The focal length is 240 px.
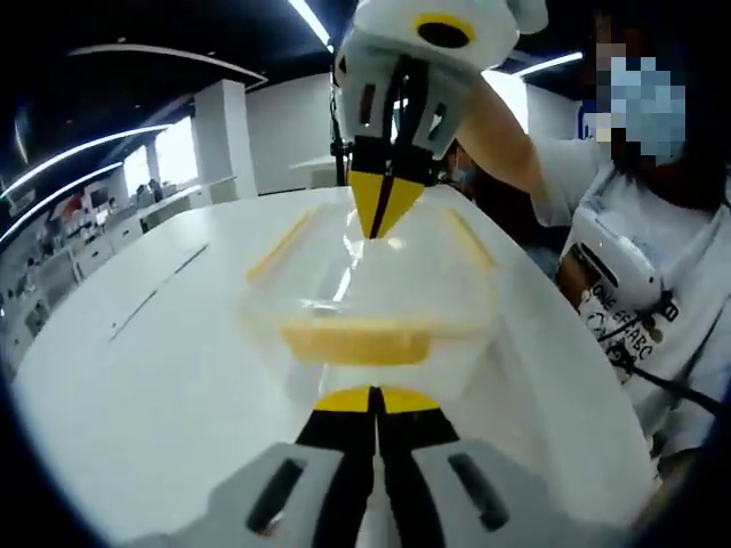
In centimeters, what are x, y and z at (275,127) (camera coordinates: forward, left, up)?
(402.8, 196.9, 299.1)

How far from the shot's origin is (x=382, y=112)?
0.116 m

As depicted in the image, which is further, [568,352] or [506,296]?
[506,296]

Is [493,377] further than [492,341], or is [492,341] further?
[492,341]

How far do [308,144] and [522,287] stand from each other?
493.9cm

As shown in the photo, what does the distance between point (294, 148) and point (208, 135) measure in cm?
181.4

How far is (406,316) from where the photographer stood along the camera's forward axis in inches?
8.32

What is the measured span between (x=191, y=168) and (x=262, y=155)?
69.12 inches

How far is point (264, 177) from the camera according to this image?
4550 mm

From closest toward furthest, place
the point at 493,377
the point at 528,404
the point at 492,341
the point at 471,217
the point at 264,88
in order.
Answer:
the point at 528,404, the point at 493,377, the point at 492,341, the point at 471,217, the point at 264,88

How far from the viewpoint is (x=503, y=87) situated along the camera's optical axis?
2.927m

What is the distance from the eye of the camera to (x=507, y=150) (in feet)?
0.768

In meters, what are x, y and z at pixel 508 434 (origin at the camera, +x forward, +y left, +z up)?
(0.106, -0.085, -0.100)

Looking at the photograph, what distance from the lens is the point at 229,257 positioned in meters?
0.354

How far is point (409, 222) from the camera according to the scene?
1.413ft

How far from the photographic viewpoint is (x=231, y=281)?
28.7cm

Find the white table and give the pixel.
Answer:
[149,343]

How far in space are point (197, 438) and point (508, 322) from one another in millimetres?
272
